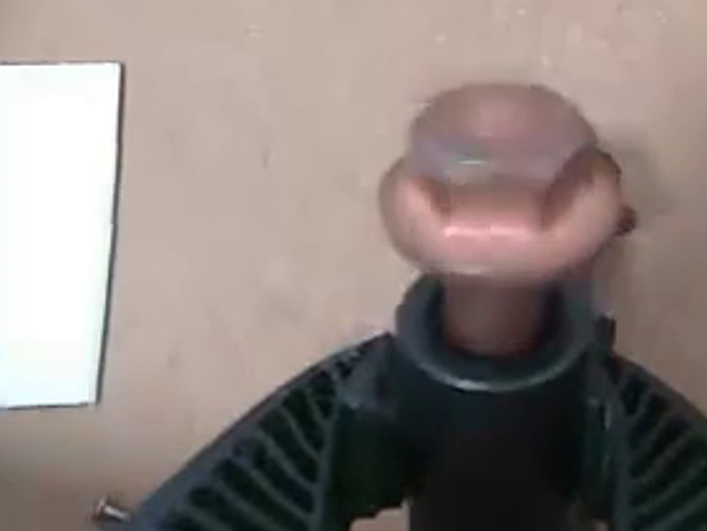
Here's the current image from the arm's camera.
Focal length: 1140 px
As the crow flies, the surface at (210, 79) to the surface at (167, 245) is 0.03 m.
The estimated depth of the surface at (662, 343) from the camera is 0.17 m.
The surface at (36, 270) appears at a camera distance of 0.19 m.
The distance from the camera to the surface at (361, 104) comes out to 0.19 m.
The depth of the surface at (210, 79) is 0.19 m.
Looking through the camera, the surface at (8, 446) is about 0.18 m away.
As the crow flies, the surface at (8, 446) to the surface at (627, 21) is 0.12 m.
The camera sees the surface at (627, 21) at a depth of 0.19 m.
